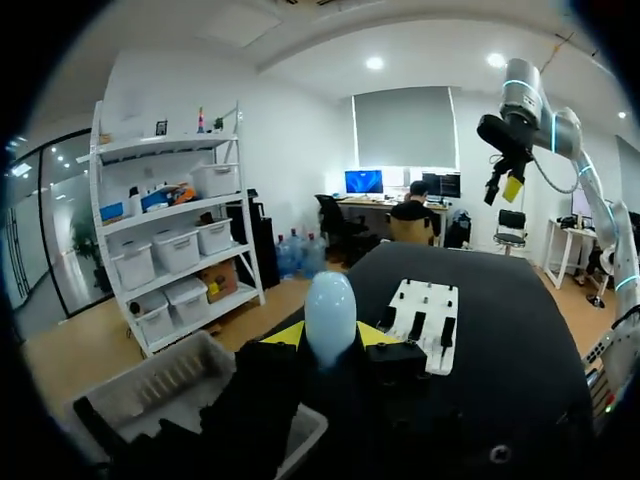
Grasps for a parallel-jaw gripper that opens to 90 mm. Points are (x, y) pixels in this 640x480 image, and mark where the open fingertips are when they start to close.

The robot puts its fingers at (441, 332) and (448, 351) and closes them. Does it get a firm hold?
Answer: No

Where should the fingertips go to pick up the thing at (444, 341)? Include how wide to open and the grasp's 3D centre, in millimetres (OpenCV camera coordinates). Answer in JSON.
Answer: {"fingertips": [[433, 340], [455, 342]], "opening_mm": 43, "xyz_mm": [204, 173, 305]}

